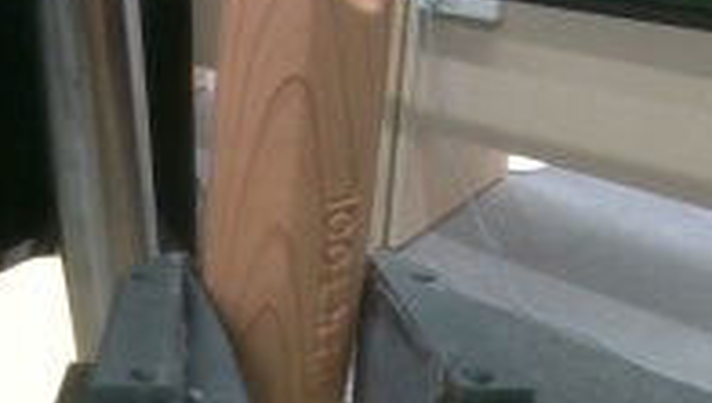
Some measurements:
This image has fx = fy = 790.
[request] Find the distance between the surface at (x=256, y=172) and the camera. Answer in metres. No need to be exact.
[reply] It's roughly 0.09 m from the lens.
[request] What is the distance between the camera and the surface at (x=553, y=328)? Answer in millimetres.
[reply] Looks like 1667 mm.
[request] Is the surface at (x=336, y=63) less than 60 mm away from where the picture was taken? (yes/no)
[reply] No
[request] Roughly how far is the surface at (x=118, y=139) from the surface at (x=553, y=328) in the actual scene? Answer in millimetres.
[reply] Looks like 1619 mm.
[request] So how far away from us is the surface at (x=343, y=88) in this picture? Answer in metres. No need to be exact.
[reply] That's 0.09 m.
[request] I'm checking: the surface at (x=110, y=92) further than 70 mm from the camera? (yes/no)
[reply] Yes
